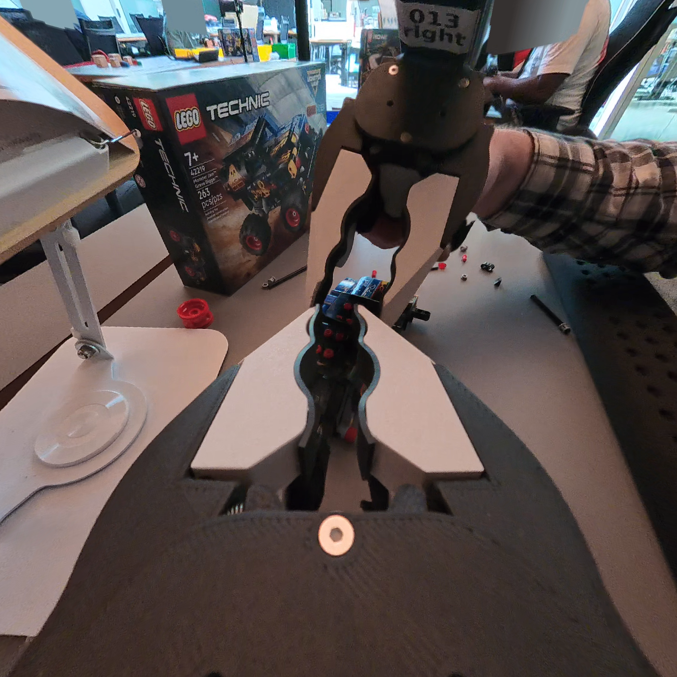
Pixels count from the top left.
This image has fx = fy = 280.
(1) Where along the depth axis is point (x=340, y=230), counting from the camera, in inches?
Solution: 6.5 inches
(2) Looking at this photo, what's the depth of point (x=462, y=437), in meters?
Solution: 0.070 meters
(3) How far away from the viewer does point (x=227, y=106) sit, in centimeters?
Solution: 25.8 centimeters
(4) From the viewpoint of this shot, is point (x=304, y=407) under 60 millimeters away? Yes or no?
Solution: no
